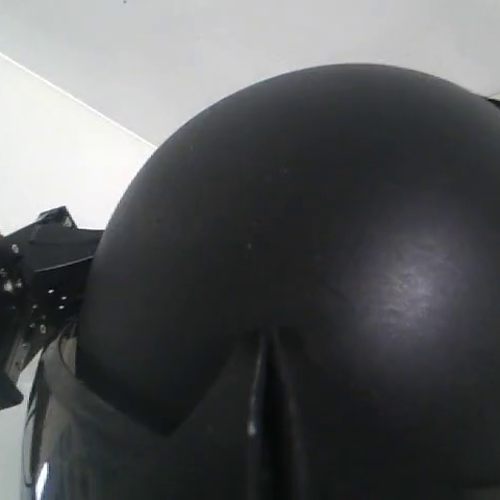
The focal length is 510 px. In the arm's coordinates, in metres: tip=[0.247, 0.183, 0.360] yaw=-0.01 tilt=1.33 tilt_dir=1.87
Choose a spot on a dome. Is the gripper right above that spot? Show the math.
Dome: pixel (354, 208)
Spot straight below the gripper: (266, 365)
Offset right in the picture ~ 0.037 m
Offset up in the picture ~ 0.018 m
Picture right, in the arm's axes = (cos(yaw), sin(yaw)) = (cos(-0.01), sin(-0.01)) = (1.000, -0.010)
Picture up, in the arm's axes = (-sin(yaw), cos(yaw)) = (0.010, 1.000)
Move = offset right * picture right + offset up * picture up = 0.037 * (1.000, -0.010) + 0.018 * (0.010, 1.000) = (0.037, 0.018) m
Goal = tip + move = (0.247, 0.183) + (0.037, 0.018) = (0.284, 0.201) m
Distance to move = sqrt(0.037**2 + 0.018**2) = 0.041 m
Lined up (within 0.02 m)? 0.041 >= 0.02, so no
